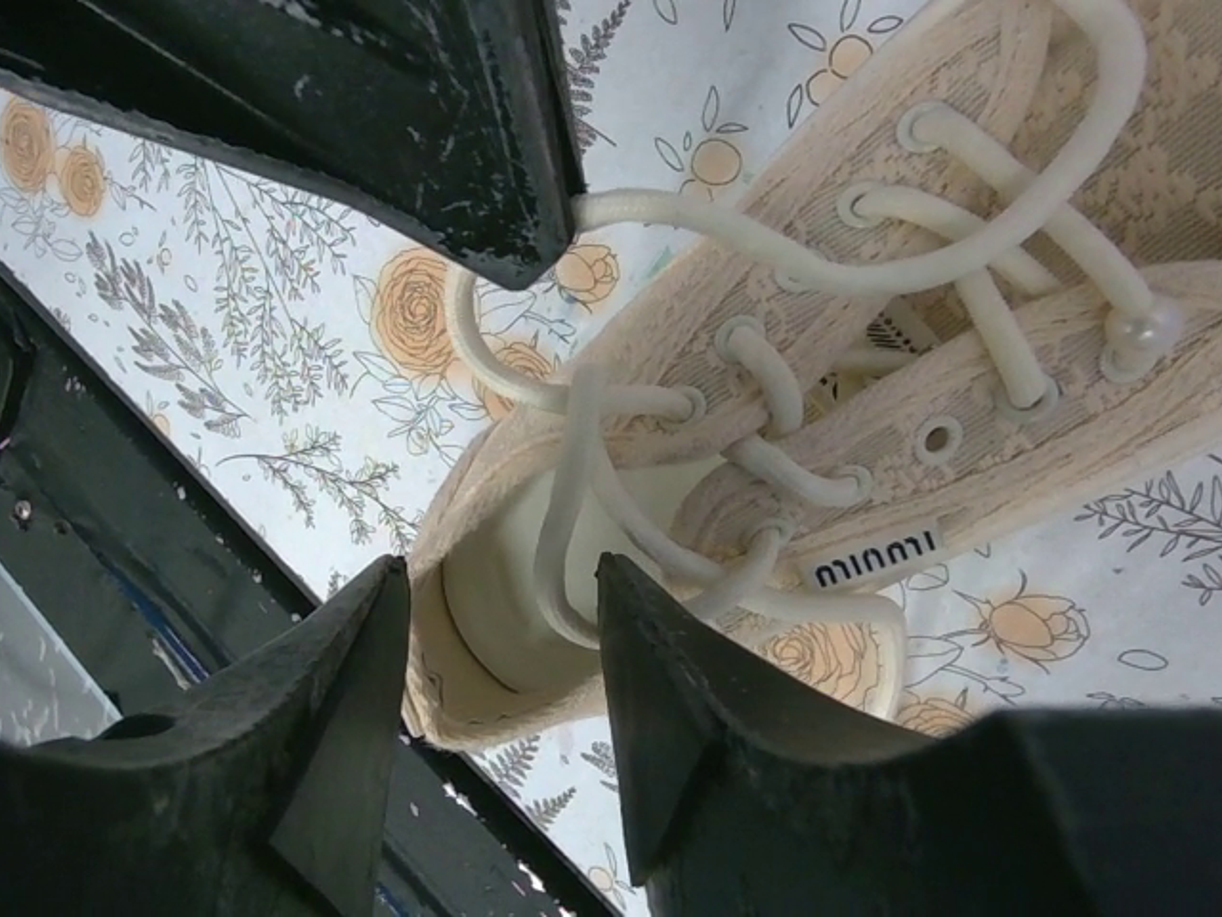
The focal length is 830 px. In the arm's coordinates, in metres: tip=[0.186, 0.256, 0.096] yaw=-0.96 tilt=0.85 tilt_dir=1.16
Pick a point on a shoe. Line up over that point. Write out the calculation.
Shoe: pixel (1091, 119)
Where the gripper would land: (545, 547)
Offset right in the picture: about 0.084 m
Offset up in the picture: about 0.074 m
Picture right, in the arm's axes = (cos(yaw), sin(yaw)) = (cos(-0.96), sin(-0.96)) = (0.574, -0.819)
Picture up, in the arm's axes = (-sin(yaw), cos(yaw)) = (0.819, 0.574)
Move = offset right * picture right + offset up * picture up = 0.084 * (0.574, -0.819) + 0.074 * (0.819, 0.574) = (0.109, -0.026) m
New position = tip + move = (0.186, 0.256) + (0.109, -0.026) = (0.295, 0.230) m
Distance to move = sqrt(0.109^2 + (-0.026)^2) = 0.112 m
Lined up before moving (within 0.02 m)? 0.112 >= 0.02, so no
